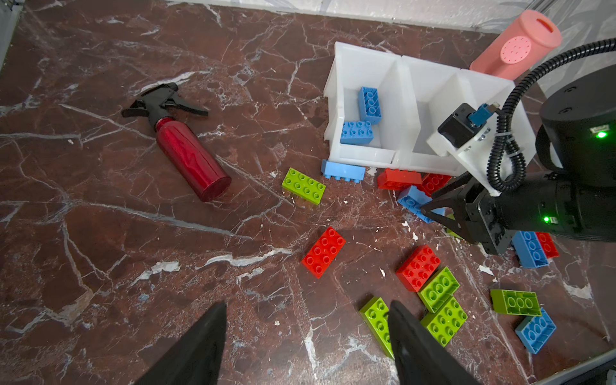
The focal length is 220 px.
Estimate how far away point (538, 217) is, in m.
0.20
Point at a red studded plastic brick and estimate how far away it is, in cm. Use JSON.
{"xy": [323, 252], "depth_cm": 30.0}
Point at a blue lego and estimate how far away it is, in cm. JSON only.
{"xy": [535, 329], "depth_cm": 33.7}
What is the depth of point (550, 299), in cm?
36.8
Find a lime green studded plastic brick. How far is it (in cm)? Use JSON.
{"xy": [298, 183], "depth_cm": 33.2}
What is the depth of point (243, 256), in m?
0.29
